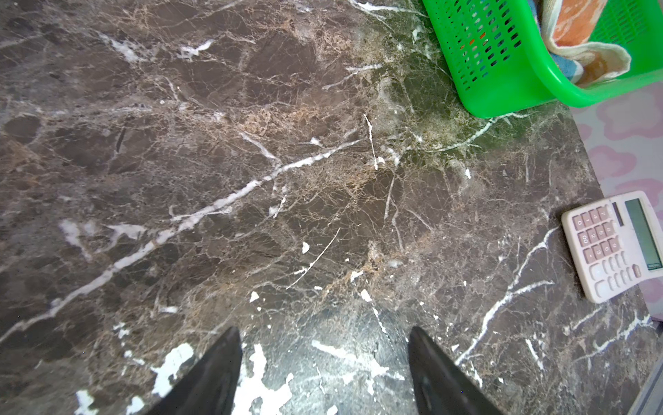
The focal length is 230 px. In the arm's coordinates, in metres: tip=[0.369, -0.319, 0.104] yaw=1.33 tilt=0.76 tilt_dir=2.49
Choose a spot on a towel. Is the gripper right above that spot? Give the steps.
Towel: at (569, 18)
Going straight down, the gripper lands at: (277, 304)
Offset right in the image ≈ 0.250 m
Offset up in the image ≈ 0.241 m
Image right, in the arm's axes = (cos(yaw), sin(yaw)) = (cos(1.33), sin(1.33)) = (0.238, 0.971)
Image up, in the arm's axes = (-sin(yaw), cos(yaw)) = (-0.971, 0.238)
Move = offset right * image right + offset up * image up = 0.250 * (0.238, 0.971) + 0.241 * (-0.971, 0.238) = (-0.175, 0.300) m
Goal = tip + move = (0.369, -0.319) + (-0.175, 0.300) = (0.194, -0.019) m
Distance to move = sqrt((-0.175)^2 + 0.300^2) = 0.347 m
Lined up (within 0.02 m)? 0.347 >= 0.02, so no
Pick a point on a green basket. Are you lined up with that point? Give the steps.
Green basket: at (507, 75)
Going straight down, the gripper lands at: (277, 304)
Offset right in the image ≈ 0.202 m
Offset up in the image ≈ 0.194 m
Image right, in the arm's axes = (cos(yaw), sin(yaw)) = (cos(1.33), sin(1.33)) = (0.238, 0.971)
Image up, in the arm's axes = (-sin(yaw), cos(yaw)) = (-0.971, 0.238)
Move = offset right * image right + offset up * image up = 0.202 * (0.238, 0.971) + 0.194 * (-0.971, 0.238) = (-0.140, 0.242) m
Goal = tip + move = (0.369, -0.319) + (-0.140, 0.242) = (0.229, -0.077) m
Distance to move = sqrt((-0.140)^2 + 0.242^2) = 0.280 m
Lined up (within 0.02 m)? 0.280 >= 0.02, so no
